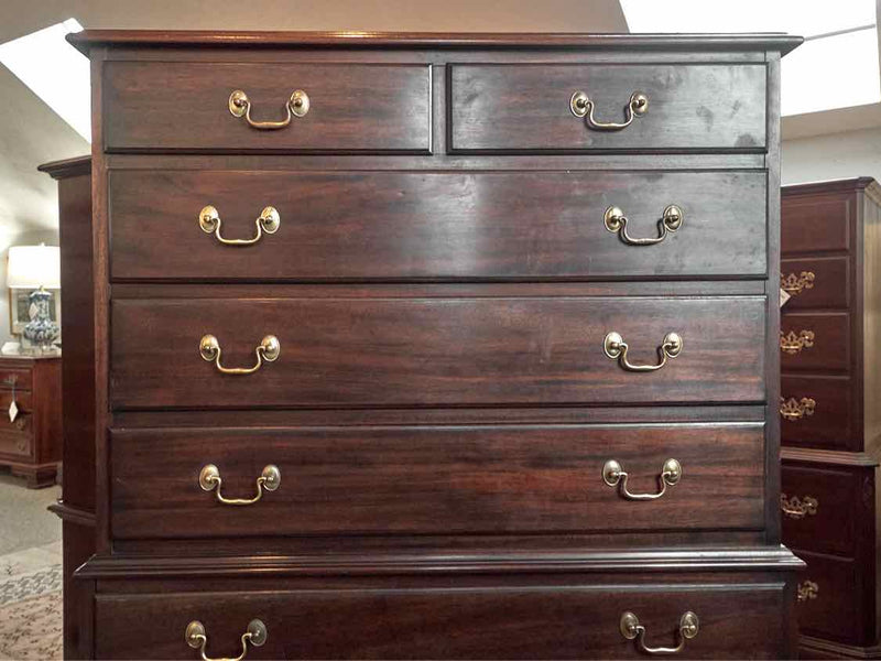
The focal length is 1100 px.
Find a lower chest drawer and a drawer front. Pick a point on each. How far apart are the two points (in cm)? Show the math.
Lower chest drawer: at (437, 480), depth ~ 142.5 cm
Drawer front: at (435, 224), depth ~ 141.9 cm
Difference across the image ~ 33.2 cm
Depth difference = 142.5 - 141.9 = 0.6 cm
Straight-line distance = sqrt(difference across the image**2 + depth difference**2) = sqrt(33.2**2 + 0.6**2) = 33.2 cm
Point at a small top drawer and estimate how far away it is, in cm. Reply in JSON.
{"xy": [268, 106], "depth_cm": 141.1}
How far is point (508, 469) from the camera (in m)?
1.43
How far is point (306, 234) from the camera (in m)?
1.41
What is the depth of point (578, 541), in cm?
143.3
